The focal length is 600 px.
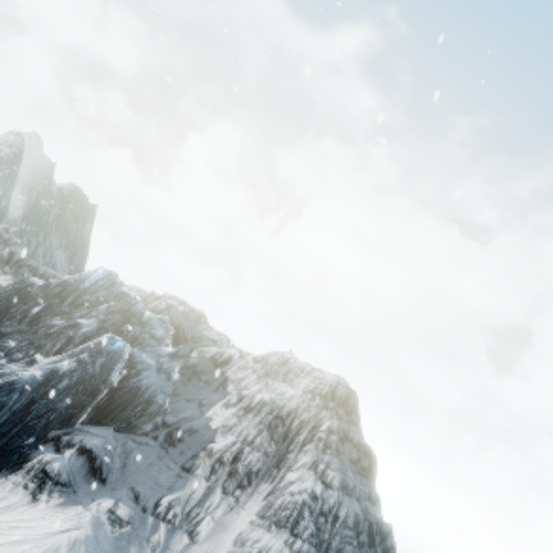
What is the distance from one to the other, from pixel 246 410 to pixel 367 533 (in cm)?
352

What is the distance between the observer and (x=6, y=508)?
9784mm

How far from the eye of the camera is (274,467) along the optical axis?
1271 cm

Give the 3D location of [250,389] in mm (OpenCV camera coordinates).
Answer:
(-640, 2711, 15127)

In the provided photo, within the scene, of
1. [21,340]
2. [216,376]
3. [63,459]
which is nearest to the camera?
[63,459]

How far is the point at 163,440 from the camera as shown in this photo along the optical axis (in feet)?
42.4

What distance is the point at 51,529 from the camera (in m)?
9.50

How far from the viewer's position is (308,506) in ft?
38.7

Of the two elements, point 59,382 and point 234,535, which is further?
point 59,382

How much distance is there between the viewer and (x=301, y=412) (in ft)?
45.3

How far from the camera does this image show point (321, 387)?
1449 centimetres

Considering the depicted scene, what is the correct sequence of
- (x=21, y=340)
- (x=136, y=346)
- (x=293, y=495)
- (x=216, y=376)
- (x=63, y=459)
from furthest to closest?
(x=216, y=376) > (x=136, y=346) > (x=21, y=340) > (x=293, y=495) > (x=63, y=459)

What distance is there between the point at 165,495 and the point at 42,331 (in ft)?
16.6

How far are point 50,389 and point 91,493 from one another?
7.29 ft

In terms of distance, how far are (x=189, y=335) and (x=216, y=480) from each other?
686cm

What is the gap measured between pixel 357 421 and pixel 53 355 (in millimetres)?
7030

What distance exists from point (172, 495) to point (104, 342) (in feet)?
11.9

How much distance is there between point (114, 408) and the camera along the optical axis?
12.8m

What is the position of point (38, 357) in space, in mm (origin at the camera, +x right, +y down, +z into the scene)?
(-4940, 1634, 12825)

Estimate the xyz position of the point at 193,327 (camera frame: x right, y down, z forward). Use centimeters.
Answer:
(-260, 152, 1922)

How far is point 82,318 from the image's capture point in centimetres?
1489

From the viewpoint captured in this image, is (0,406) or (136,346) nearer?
(0,406)

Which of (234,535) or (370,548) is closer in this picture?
(234,535)
